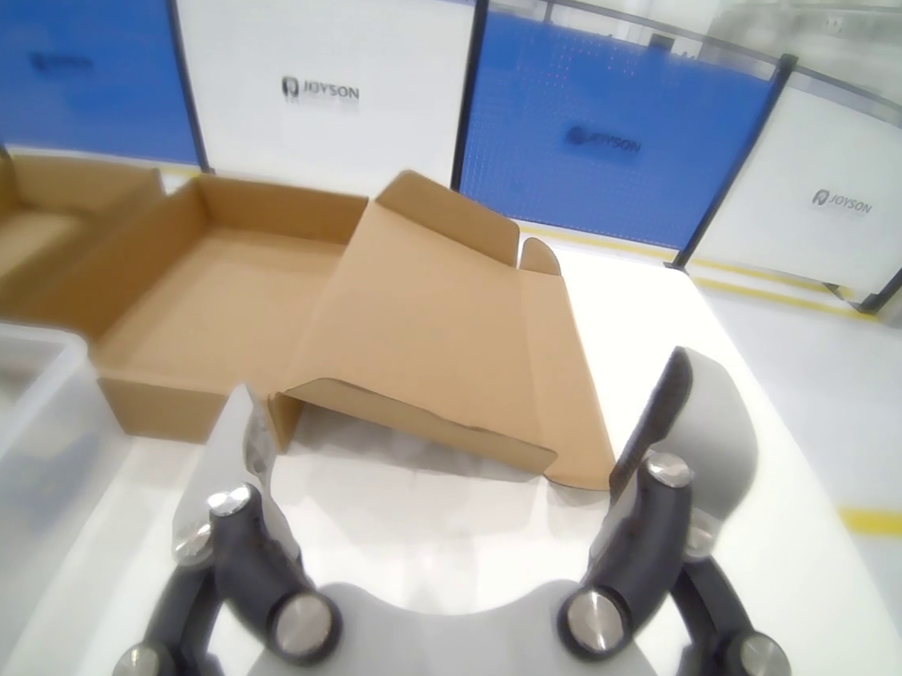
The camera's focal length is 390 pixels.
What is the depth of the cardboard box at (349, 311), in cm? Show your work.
Real size: about 49.0 cm
Edge pixels: (57, 277), (578, 339)
Size in pixels = sqrt((578 - 57)^2 + (339 - 277)^2) = 525 px
Depth = focal length * real size / size in pixels = 390 * 49.0 / 525 = 36.4 cm
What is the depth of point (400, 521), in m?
0.268
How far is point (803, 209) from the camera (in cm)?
225.4
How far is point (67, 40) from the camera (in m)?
1.765
